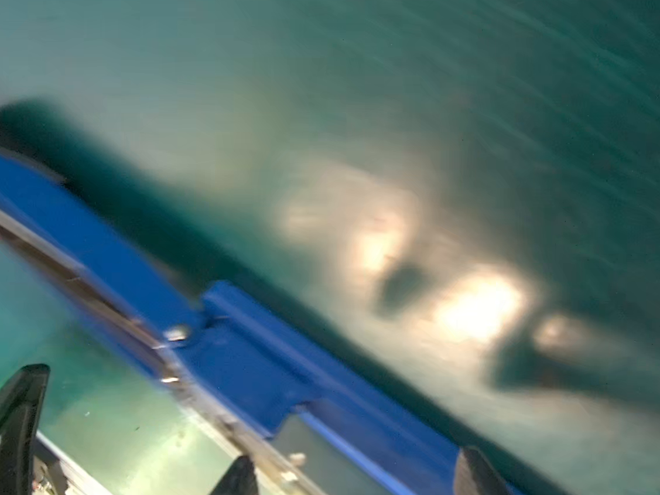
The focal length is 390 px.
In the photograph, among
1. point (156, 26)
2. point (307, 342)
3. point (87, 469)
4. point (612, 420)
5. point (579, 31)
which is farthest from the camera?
point (87, 469)

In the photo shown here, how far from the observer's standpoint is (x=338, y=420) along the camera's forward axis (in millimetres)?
120

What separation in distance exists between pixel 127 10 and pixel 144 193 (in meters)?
0.05

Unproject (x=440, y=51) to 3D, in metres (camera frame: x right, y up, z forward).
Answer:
(0.022, 0.036, 0.076)

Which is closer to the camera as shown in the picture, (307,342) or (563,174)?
(563,174)

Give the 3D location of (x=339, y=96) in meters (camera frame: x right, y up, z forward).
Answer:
(0.003, 0.032, 0.090)

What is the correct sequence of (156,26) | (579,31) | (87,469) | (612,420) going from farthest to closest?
(87,469)
(156,26)
(612,420)
(579,31)

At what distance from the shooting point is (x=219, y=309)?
0.13m

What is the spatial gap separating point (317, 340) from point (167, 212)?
0.07 m

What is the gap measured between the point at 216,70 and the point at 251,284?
0.202 ft

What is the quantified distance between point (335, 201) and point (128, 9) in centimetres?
7.6

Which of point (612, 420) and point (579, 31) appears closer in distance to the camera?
point (579, 31)

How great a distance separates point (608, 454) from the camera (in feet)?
0.30

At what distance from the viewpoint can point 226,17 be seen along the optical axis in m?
0.10

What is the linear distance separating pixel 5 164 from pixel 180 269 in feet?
0.25

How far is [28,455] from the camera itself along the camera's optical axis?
0.532 feet

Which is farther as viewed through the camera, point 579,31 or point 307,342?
point 307,342

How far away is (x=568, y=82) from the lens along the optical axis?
0.221ft

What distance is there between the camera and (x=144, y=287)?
13.4 centimetres

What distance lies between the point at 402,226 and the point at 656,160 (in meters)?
0.05

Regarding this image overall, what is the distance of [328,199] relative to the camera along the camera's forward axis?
0.10 metres

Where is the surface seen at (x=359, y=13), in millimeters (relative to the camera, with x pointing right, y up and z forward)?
(6, 45, 80)

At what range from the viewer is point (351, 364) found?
124 mm
